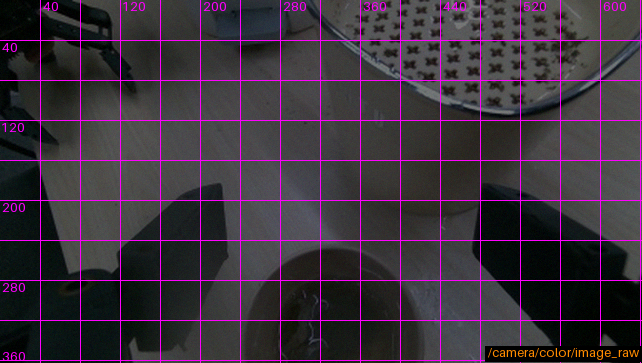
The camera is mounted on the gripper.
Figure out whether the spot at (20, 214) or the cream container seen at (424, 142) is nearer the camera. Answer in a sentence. The cream container seen at (424, 142) is closest.
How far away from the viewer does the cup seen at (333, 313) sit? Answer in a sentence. Its depth is about 6.9 in.
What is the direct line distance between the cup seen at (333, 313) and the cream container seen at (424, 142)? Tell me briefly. Straight line: 4.0 in.
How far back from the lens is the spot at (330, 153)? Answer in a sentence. It's roughly 10.7 in from the lens.
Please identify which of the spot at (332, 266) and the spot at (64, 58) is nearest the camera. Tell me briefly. The spot at (332, 266), I think.
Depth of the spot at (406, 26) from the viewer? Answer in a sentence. The spot at (406, 26) sits about 7.2 in away.
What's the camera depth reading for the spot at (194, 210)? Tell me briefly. 3.1 in from the camera.
